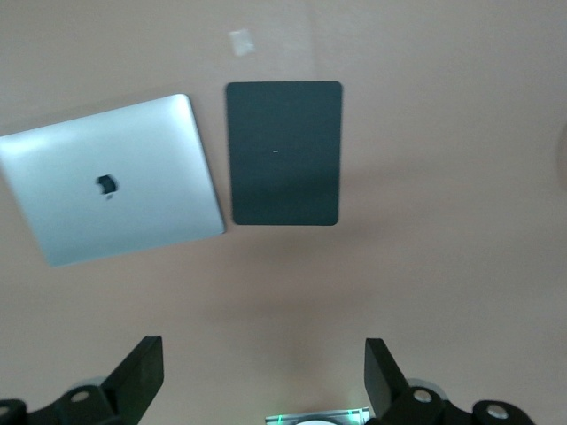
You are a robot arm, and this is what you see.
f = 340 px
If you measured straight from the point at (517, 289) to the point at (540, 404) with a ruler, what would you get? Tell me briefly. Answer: Just about 24.0cm.
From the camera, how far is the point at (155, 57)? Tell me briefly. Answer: 46.1cm, roughly.
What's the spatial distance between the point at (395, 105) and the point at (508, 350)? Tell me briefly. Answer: I get 45.4cm.
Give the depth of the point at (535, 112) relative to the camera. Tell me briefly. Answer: Its depth is about 46.1cm.
